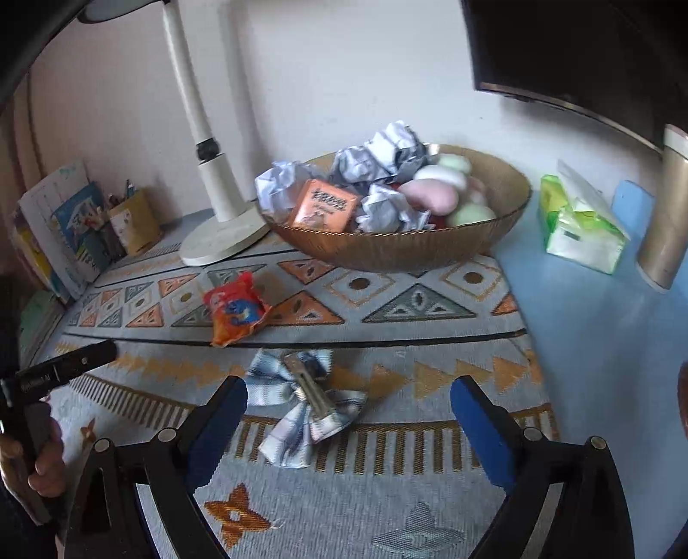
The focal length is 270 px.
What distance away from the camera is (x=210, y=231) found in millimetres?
344

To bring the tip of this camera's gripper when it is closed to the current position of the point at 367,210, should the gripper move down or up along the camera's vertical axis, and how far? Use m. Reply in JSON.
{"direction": "up", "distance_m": 0.099}

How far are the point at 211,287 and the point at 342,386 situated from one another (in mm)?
193

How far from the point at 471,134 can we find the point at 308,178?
0.900 ft

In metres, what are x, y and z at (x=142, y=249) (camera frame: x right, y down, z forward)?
(-0.409, -0.106, 0.406)

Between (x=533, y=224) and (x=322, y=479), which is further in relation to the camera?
(x=533, y=224)

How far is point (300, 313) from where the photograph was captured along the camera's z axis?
0.215 meters

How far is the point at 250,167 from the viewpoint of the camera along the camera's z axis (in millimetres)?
382

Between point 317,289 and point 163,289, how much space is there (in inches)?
8.81

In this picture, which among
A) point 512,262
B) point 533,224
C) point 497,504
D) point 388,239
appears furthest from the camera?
point 533,224

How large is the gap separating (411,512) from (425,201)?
21.8 centimetres

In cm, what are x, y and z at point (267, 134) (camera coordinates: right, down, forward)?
(-12.4, -26.1, 34.0)

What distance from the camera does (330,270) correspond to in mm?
249

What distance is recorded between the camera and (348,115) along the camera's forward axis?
0.311 m

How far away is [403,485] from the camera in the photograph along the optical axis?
112 mm

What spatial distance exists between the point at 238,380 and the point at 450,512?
12.2 centimetres

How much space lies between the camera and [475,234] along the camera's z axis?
0.516ft

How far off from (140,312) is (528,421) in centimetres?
40.3

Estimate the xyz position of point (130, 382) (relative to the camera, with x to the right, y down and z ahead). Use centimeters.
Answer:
(-21.3, 7.8, 18.7)

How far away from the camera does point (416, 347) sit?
0.174 m

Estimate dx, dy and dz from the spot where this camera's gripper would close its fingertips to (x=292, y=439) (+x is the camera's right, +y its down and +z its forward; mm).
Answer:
(-32, 39, 3)

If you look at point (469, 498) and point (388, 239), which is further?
point (388, 239)

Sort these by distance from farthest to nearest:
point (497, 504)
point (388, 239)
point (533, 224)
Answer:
1. point (533, 224)
2. point (388, 239)
3. point (497, 504)

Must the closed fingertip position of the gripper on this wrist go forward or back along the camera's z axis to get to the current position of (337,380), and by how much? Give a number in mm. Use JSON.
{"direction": "forward", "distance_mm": 37}

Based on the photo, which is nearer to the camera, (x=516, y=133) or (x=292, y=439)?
(x=292, y=439)

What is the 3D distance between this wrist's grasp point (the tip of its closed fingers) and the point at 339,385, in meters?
0.038

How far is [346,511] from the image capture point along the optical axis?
107 mm
